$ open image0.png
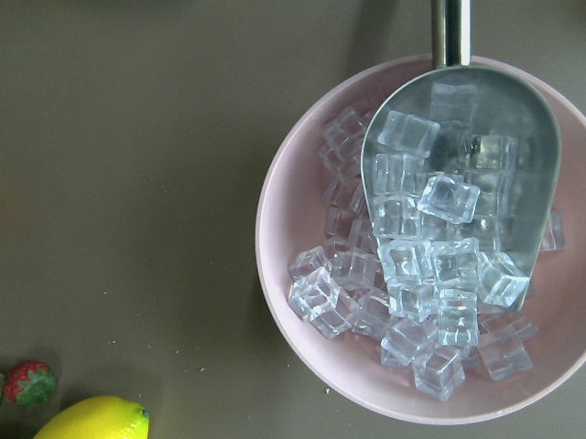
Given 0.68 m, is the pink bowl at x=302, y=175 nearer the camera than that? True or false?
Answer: true
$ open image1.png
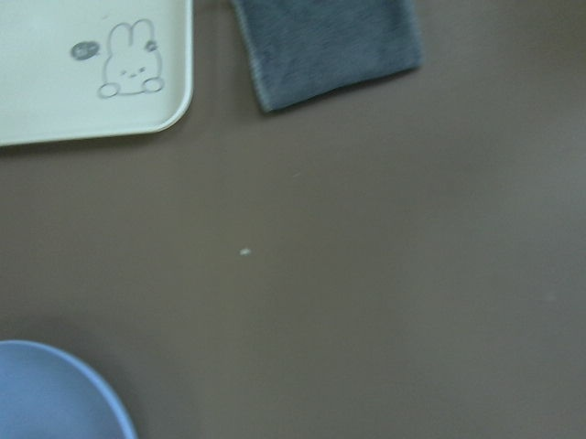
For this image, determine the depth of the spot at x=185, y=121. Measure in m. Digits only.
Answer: 0.347
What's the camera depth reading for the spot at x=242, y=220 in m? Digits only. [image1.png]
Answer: 0.333
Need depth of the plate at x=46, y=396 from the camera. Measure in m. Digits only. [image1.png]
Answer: 0.356
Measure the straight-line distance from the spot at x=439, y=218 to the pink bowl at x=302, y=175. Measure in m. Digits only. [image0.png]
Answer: 0.089
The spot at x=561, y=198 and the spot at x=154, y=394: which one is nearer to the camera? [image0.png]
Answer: spot at x=561, y=198
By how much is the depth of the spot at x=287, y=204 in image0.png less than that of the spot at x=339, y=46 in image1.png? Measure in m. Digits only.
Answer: 0.048
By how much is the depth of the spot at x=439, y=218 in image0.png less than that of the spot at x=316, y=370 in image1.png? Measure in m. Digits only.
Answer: 0.083
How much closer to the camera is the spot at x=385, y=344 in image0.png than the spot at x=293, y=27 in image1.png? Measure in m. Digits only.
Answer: 0.067
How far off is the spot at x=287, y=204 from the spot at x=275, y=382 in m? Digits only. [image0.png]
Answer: 0.151
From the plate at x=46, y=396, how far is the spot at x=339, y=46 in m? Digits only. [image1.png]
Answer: 0.372
